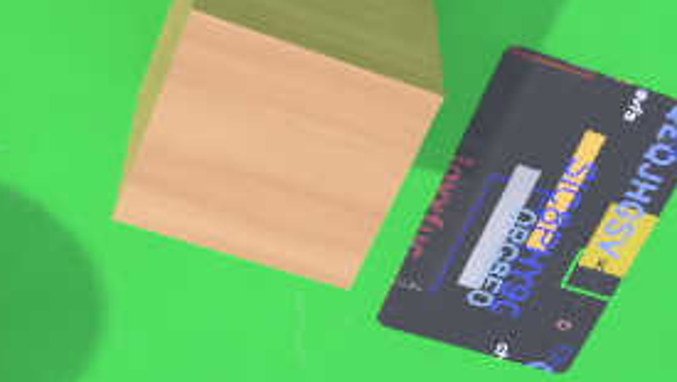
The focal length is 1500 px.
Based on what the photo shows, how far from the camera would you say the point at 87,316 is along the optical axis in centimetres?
37.9

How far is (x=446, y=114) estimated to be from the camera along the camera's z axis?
34.6 centimetres

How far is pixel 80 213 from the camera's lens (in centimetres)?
36.2

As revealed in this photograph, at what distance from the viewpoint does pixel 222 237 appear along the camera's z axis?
30.4 cm

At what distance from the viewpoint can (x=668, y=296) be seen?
377 mm

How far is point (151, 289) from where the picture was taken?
1.229ft

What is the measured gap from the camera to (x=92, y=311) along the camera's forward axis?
37.8 centimetres
